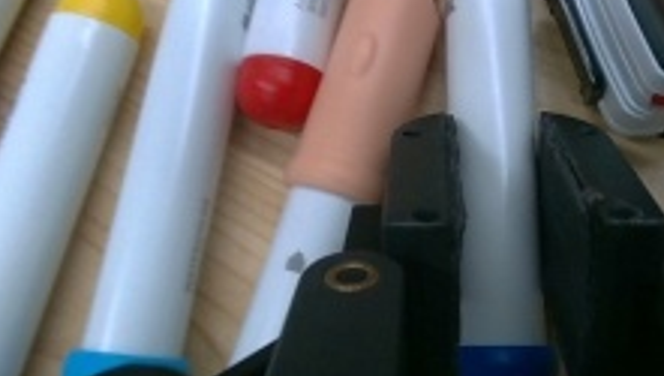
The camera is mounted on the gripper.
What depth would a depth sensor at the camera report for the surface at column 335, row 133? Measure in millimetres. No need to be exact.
106 mm.
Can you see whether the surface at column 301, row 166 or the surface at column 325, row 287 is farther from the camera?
The surface at column 301, row 166.
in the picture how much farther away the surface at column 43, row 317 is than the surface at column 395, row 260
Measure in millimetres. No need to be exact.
51 mm.
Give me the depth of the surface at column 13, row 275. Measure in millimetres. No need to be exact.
111 mm.
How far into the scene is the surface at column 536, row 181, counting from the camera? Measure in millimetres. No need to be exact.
85 mm.
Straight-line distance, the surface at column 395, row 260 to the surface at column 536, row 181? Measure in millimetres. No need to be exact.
27 mm.
